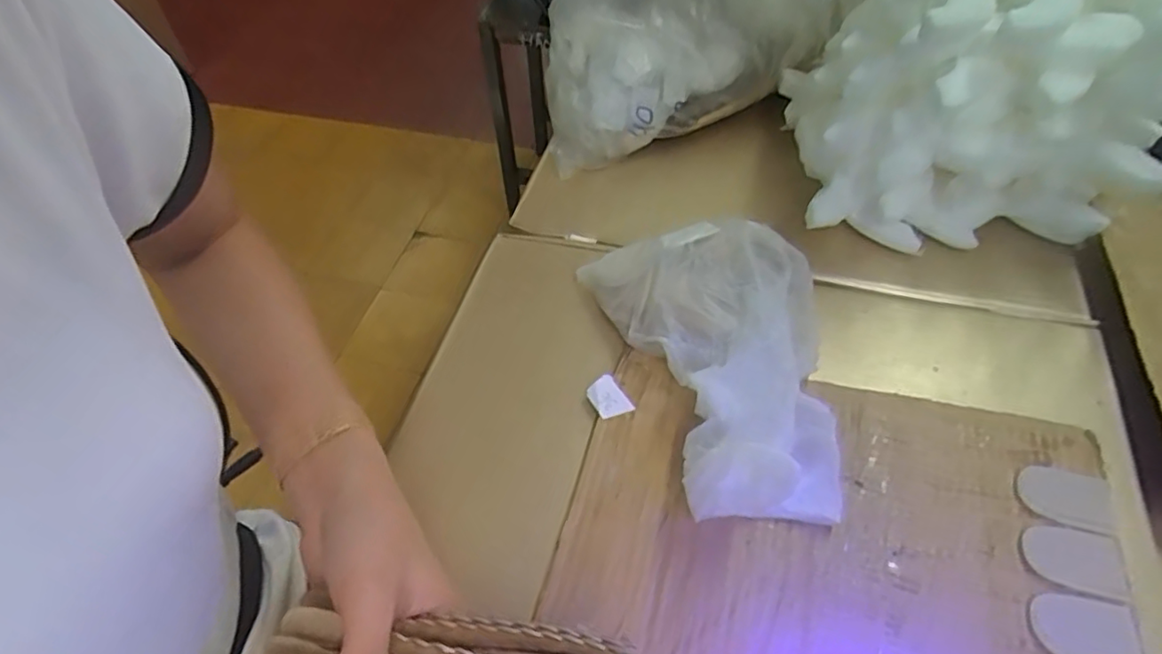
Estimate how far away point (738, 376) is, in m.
0.357
